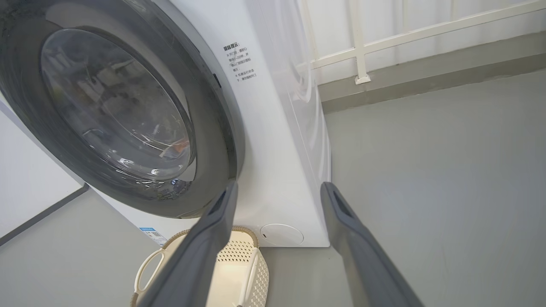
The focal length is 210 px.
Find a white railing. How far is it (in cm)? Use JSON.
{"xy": [363, 48], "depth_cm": 91.1}
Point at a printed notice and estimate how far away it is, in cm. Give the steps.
Location: (237, 56)
Endpoints: (229, 65), (251, 57)
Span in pixels = sqrt((251 - 229)**2 + (65 - 57)**2) = 23 px
Actual span ~ 3.1 cm
Depth = focal length * actual span / span in pixels = 210 * 3.1 / 23 = 28.3 cm
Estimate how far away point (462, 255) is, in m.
0.378
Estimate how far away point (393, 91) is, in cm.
88.9
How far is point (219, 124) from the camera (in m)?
0.281
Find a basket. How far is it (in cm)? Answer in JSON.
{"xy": [230, 278], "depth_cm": 54.3}
